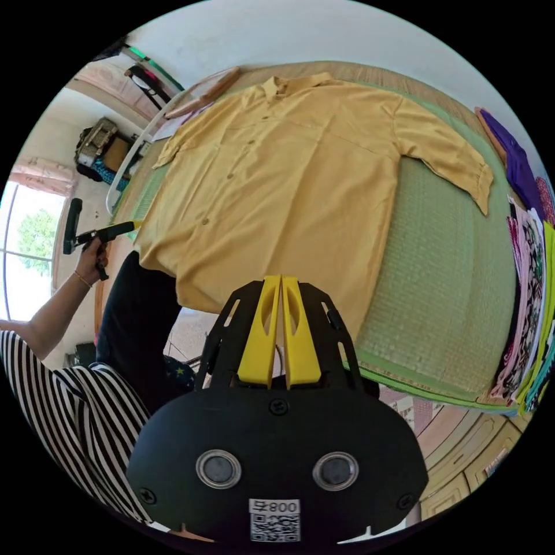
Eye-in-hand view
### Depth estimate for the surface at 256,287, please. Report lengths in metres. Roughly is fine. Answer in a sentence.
The surface at 256,287 is at a depth of 0.10 metres.

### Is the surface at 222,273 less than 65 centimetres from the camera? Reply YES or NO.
YES

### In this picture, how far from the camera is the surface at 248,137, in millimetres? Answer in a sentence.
The distance from the camera to the surface at 248,137 is 285 millimetres.

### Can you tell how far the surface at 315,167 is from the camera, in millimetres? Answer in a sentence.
The z-distance from the camera to the surface at 315,167 is 228 millimetres.

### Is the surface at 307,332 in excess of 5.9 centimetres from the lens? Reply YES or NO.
YES

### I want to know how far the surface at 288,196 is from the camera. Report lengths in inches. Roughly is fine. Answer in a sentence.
The range from the camera to the surface at 288,196 is 9 inches.

